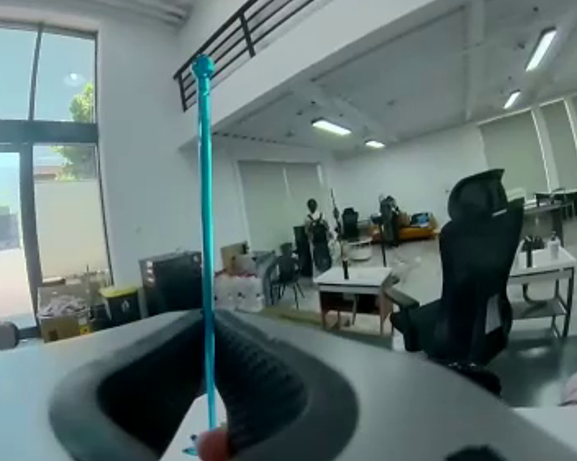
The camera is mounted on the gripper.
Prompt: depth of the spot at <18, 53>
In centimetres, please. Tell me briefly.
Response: About 143 centimetres.

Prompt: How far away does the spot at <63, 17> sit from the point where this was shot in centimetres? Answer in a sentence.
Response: It's 166 centimetres away.

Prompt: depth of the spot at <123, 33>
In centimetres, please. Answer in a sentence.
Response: That's 241 centimetres.

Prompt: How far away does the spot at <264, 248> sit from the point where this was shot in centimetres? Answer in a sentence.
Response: Its depth is about 463 centimetres.

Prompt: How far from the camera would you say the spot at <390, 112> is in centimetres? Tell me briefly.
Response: Depth: 420 centimetres.

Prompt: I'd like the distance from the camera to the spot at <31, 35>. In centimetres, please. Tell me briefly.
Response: Around 151 centimetres.

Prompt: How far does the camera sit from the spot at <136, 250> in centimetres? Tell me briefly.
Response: About 274 centimetres from the camera.

